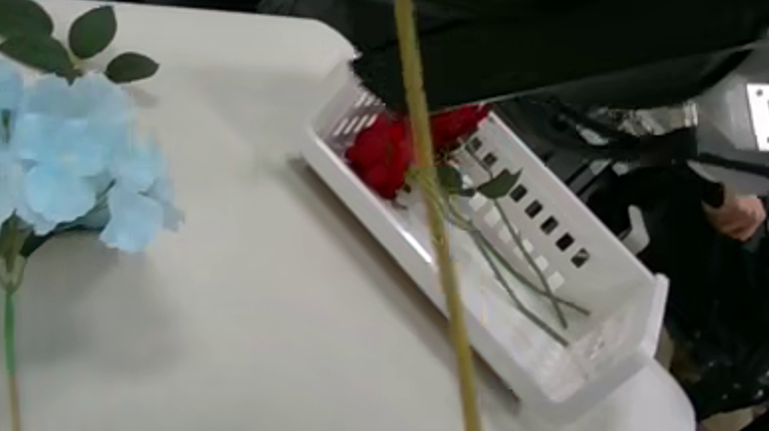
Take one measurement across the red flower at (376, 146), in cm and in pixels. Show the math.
Actual span ≈ 6.0 cm
Endpoints: (358, 134), (409, 169)
Span in the image = √((409 − 358)² + (169 − 134)²) = 62 px
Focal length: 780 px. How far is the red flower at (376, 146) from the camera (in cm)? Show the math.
Distance from the camera = focal length × actual span / span in the image = 780 × 6.0 / 62 = 75.5 cm
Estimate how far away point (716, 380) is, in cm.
106.6
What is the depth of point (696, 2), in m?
0.168
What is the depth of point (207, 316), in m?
0.492
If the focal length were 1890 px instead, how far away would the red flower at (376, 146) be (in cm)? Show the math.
Distance from the camera = focal length × actual span / span in the image = 1890 × 6.0 / 62 = 182.9 cm
